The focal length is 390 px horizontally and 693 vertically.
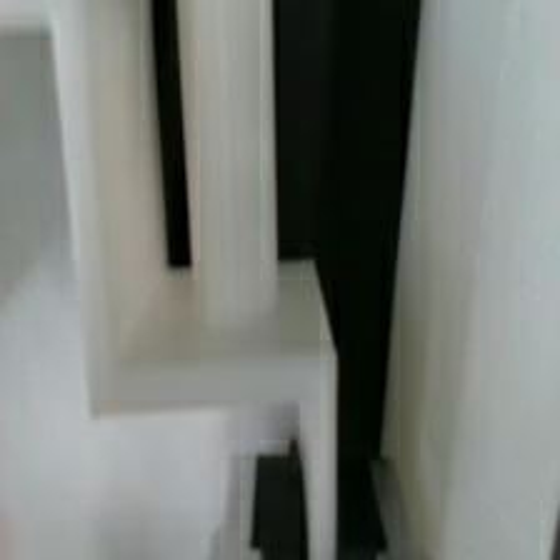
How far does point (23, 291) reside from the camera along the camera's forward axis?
0.272 ft

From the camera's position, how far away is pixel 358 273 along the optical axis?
8.8cm

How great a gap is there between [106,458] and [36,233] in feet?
0.10

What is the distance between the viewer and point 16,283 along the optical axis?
0.271 ft

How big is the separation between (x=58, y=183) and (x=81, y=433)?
3.1 centimetres

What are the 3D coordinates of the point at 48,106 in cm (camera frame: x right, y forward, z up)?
(-4.6, 7.8, 1.9)

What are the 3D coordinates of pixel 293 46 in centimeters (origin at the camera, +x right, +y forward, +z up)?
(0.2, 8.0, 2.6)

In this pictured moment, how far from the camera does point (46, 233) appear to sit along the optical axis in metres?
0.08

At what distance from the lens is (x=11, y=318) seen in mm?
84

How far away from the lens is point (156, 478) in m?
0.09

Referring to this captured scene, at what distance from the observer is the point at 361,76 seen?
0.269 ft

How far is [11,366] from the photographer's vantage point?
85 mm

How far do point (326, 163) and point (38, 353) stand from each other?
0.216ft

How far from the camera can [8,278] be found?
0.270 feet

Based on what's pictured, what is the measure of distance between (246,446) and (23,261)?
2.04 inches

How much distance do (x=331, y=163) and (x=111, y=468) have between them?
63mm

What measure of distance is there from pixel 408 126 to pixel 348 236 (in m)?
0.02

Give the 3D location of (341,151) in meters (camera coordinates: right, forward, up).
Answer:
(0.012, 0.084, 0.015)
